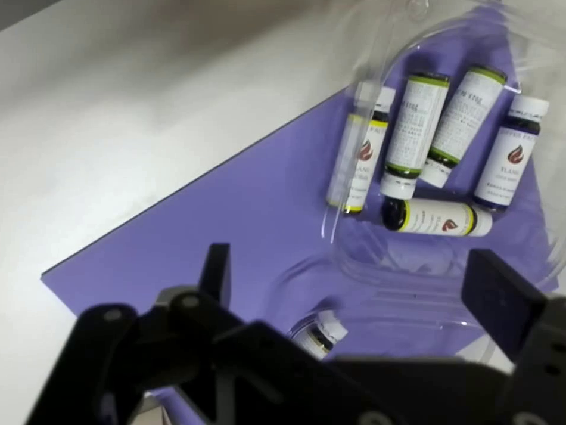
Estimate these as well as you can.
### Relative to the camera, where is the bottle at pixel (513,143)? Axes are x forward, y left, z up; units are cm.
[29.9, -16.8, 4.6]

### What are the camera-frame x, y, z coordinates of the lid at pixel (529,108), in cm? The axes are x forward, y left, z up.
[29.4, -17.6, 7.0]

